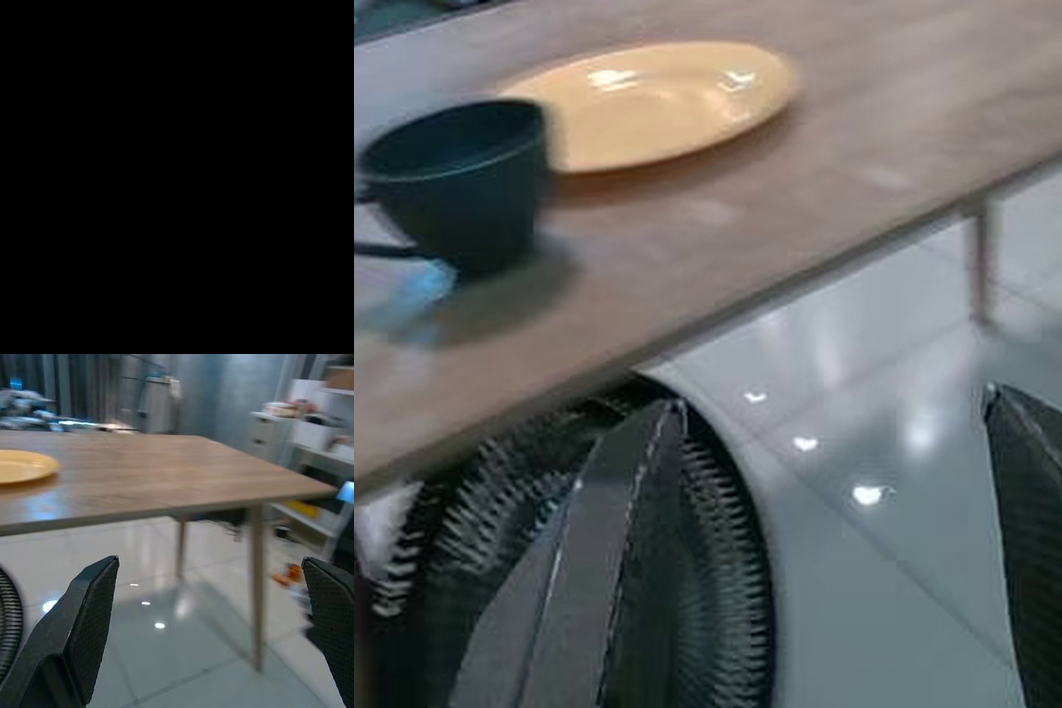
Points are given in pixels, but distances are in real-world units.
how far apart pixel 788,187 and pixel 446,257
Answer: Best guess: 16.8 centimetres.
Pixel 613,360 closer than 70 centimetres to the lens? True or false?
Answer: true
In this photo, does pixel 464,430 lie less than 20 centimetres from the point the shot was taken from? True or false?
Answer: false
Can you tell how far pixel 788,187 is from the camera?
Answer: Depth: 45.7 centimetres.
From where the camera sits, does pixel 606,8 lie nearer than pixel 748,523? True or false?
Answer: false
What's the distance from my viewpoint to pixel 446,257?
Answer: About 40.9 centimetres from the camera.
Check: pixel 992,153 nearer than 93 centimetres to camera? True or false?
Answer: true
